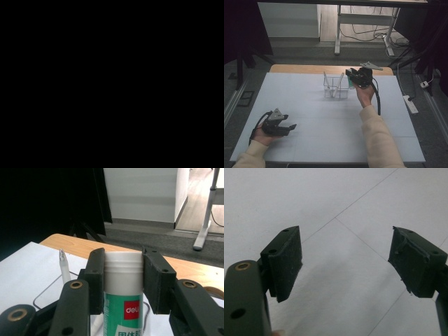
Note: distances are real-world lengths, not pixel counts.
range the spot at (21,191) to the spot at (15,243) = 32 centimetres
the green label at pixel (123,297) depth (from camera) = 9 centimetres
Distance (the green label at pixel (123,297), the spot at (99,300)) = 2 centimetres
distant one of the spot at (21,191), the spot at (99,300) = the spot at (21,191)
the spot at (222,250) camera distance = 124 centimetres
